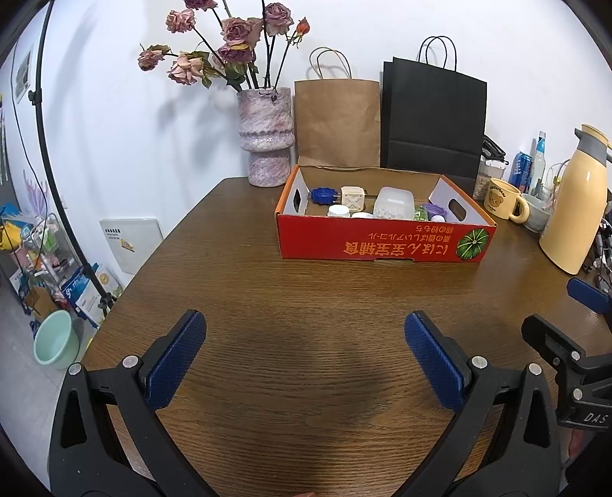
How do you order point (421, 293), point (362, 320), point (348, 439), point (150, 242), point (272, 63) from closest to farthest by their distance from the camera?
point (348, 439) < point (362, 320) < point (421, 293) < point (272, 63) < point (150, 242)

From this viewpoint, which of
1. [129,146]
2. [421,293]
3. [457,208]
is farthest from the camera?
[129,146]

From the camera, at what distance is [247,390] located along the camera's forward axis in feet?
0.570

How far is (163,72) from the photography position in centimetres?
46.8

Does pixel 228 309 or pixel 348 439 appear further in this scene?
pixel 228 309

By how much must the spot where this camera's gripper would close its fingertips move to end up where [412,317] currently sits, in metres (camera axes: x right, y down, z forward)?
(0.051, 0.001, -0.031)

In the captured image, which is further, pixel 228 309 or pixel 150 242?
pixel 150 242

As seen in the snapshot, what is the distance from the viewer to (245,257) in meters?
0.333

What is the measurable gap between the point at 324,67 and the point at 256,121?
0.233 m

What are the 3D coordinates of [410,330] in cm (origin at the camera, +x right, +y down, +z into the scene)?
(5.1, 4.2, 9.9)

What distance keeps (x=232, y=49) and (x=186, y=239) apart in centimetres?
35.2

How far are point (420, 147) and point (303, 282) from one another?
408 mm

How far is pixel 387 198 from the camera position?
0.342 meters

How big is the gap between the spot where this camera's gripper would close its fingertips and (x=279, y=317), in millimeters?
126

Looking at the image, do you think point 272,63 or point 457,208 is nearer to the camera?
point 457,208

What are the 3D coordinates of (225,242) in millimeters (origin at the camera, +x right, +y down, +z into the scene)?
(-128, -1, 365)

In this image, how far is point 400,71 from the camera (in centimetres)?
37.0

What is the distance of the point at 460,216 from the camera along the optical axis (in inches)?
14.09

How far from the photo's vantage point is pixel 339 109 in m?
0.475

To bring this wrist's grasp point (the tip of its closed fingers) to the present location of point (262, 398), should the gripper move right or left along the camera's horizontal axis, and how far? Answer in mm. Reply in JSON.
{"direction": "left", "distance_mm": 36}

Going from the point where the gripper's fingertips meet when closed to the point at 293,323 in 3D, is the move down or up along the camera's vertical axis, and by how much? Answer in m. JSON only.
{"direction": "down", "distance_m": 0.050}

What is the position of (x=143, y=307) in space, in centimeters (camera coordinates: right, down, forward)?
(-21.0, 8.5, 24.7)

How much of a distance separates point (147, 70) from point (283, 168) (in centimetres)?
44.2

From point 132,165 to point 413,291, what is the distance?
0.911 m

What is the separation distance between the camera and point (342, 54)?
0.417 metres

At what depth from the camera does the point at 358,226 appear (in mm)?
283

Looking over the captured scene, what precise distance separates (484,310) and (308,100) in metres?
0.541
